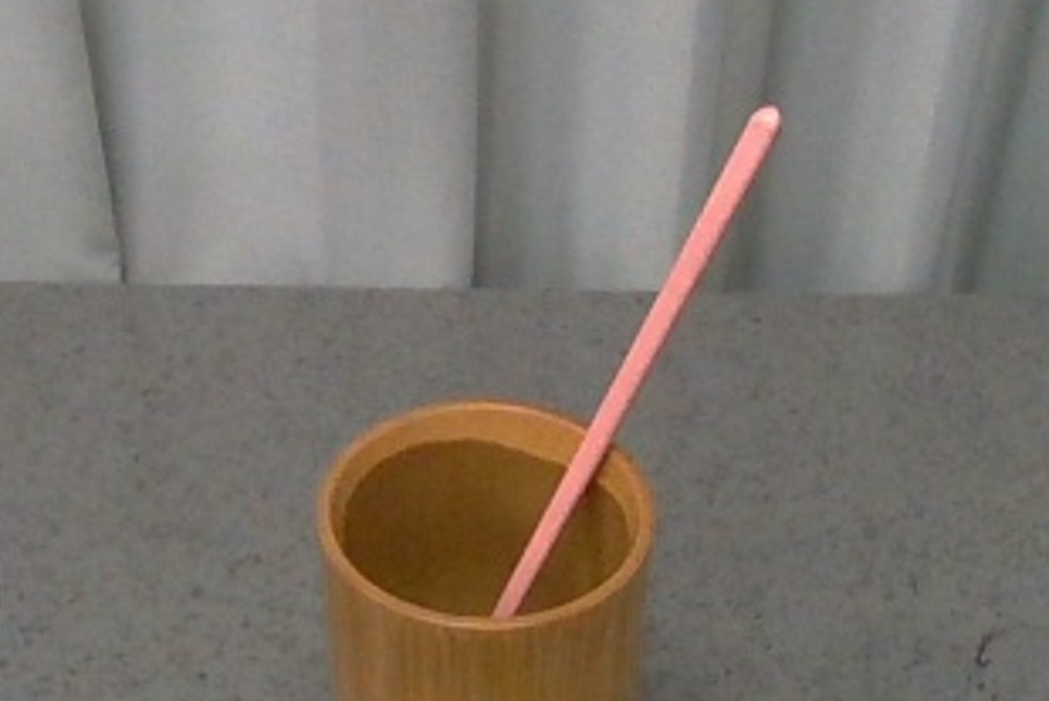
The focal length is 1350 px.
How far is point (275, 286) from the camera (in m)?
0.66
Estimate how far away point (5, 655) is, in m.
0.45
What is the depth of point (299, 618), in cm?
46.8
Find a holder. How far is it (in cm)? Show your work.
Position in the image: (488, 672)
Opposite edges: (336, 678), (637, 678)
Span in pixels = 637 - 336 = 301 px
Actual span ≈ 7.4 cm
Depth = focal length * actual span / span in pixels = 1350 * 7.4 / 301 = 33.2 cm
